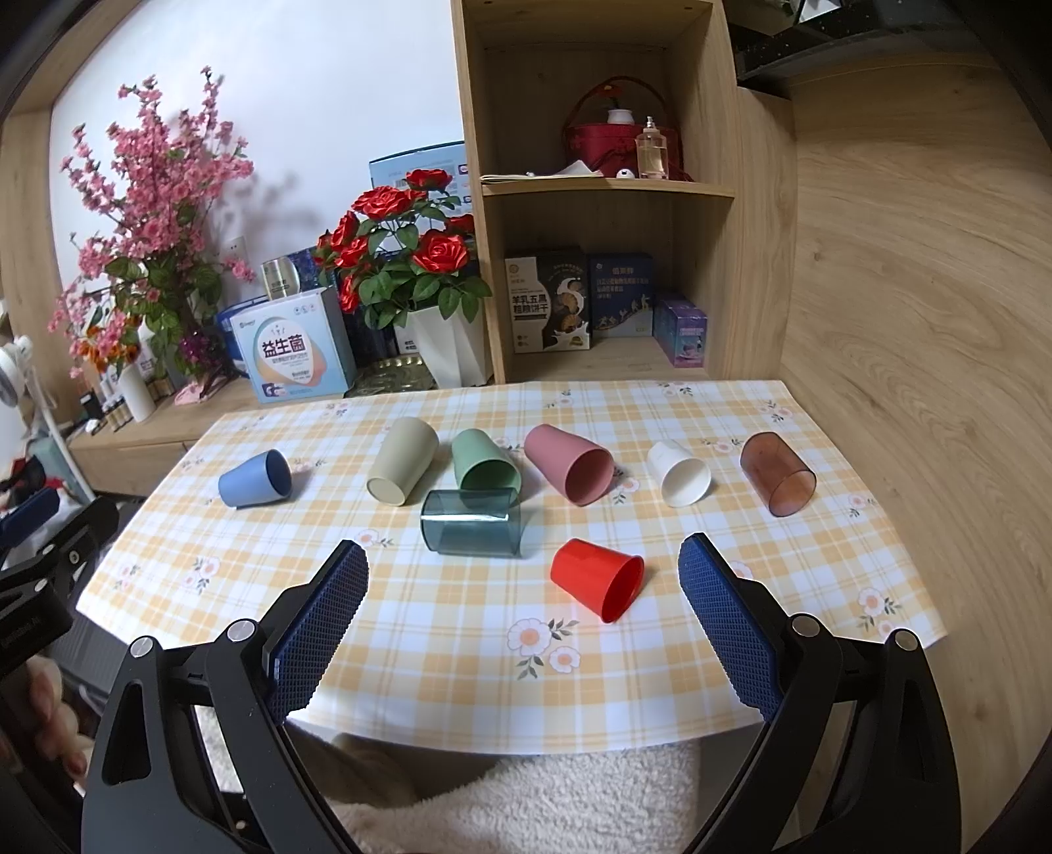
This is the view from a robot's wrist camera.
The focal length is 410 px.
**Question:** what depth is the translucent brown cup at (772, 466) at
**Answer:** 15.8 inches

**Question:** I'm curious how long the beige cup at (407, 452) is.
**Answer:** 4.6 inches

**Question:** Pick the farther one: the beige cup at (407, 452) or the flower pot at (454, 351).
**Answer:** the flower pot

